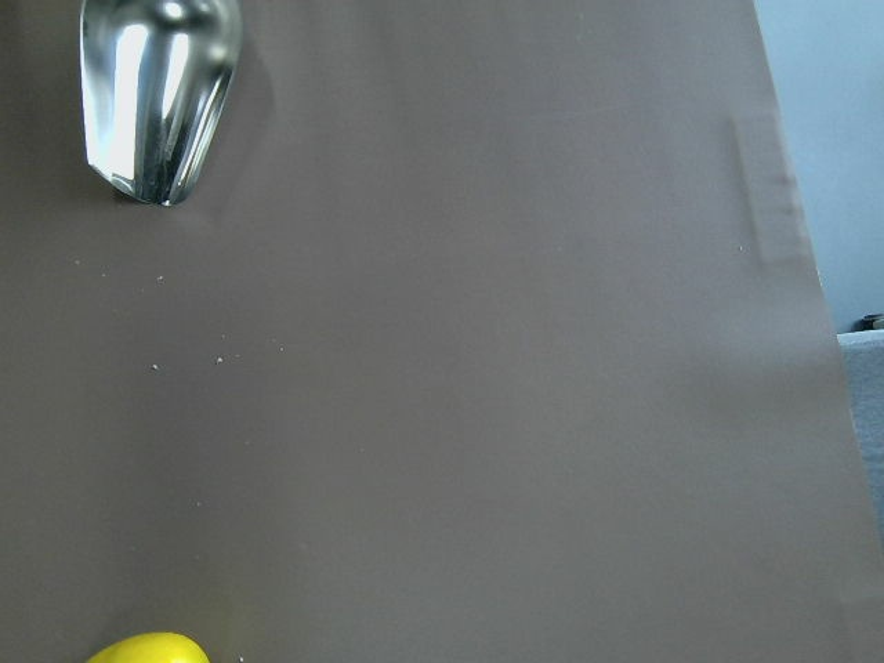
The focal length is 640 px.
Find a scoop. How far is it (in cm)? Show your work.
Pixel: (158, 58)
Opposite edges: (83, 102), (223, 102)
Apparent size = 223 - 83 = 140 px
Real size ≈ 8.1 cm
Distance from the camera = focal length · real size / apparent size = 640 · 8.1 / 140 = 37.0 cm
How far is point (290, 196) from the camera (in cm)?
40.2
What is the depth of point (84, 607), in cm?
37.6
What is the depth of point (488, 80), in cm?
41.1
